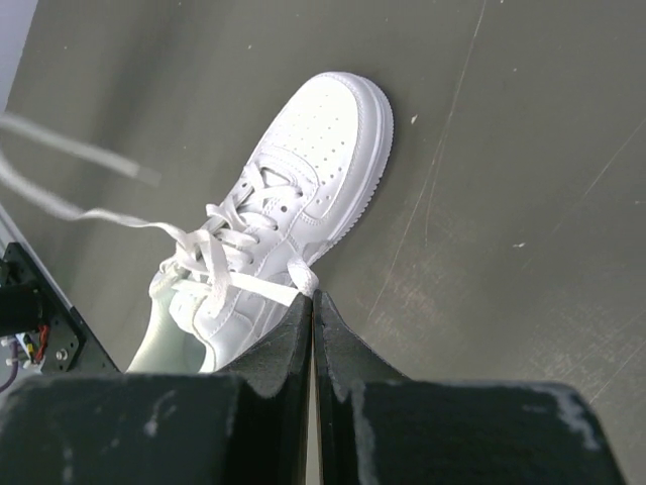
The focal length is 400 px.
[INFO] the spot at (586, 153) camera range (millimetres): 235
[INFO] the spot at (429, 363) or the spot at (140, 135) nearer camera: spot at (429, 363)
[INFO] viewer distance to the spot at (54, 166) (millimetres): 502
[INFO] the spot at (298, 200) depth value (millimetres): 251
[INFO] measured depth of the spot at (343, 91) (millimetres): 253
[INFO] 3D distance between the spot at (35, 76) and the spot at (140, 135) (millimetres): 229
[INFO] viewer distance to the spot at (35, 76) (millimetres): 513
